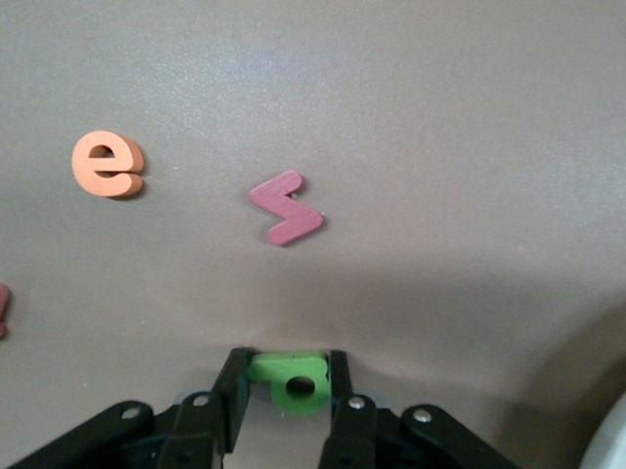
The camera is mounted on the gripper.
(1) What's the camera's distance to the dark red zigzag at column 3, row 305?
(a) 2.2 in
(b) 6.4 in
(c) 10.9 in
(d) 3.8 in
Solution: (b) 6.4 in
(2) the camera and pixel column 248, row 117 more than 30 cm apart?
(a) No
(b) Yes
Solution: (a) No
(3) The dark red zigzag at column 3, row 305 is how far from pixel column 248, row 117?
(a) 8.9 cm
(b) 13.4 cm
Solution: (b) 13.4 cm
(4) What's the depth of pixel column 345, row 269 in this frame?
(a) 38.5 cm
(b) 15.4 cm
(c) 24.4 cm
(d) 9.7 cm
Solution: (b) 15.4 cm
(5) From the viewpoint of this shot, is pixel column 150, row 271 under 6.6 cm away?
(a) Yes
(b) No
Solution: (b) No
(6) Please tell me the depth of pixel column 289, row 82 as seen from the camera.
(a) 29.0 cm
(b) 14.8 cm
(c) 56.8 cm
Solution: (b) 14.8 cm
